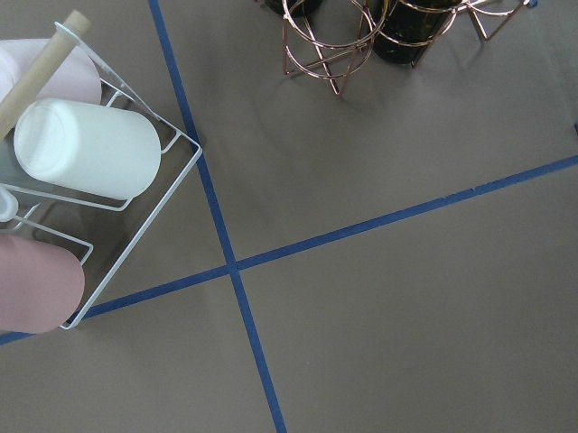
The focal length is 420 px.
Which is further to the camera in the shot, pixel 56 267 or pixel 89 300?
pixel 89 300

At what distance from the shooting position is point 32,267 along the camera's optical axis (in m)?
0.316

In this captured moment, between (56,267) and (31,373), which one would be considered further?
(31,373)

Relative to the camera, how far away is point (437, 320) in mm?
434

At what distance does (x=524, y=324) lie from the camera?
0.435 metres

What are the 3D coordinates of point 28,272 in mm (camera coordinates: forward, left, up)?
(312, 194, -40)

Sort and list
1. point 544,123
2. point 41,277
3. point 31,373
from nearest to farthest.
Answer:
point 41,277 < point 31,373 < point 544,123

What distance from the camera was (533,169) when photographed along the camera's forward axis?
449 millimetres

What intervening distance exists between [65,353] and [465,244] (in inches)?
16.77

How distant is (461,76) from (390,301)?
0.256 meters

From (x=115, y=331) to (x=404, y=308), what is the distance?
0.974 feet

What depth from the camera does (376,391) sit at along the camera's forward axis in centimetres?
42.7

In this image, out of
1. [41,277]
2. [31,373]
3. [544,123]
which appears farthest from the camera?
[544,123]

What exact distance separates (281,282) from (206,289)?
7.7 cm

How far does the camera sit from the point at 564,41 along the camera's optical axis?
461 mm

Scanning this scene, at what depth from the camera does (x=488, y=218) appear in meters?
0.444

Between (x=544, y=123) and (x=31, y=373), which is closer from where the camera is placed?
(x=31, y=373)

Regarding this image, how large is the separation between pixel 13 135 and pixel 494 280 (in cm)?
44.9

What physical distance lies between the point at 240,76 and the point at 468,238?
0.297 m

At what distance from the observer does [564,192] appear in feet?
1.467

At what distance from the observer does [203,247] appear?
0.436 metres

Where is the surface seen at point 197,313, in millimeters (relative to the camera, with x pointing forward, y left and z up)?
(430, 94, -97)

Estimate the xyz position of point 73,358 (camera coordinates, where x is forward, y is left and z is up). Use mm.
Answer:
(424, 218, -141)
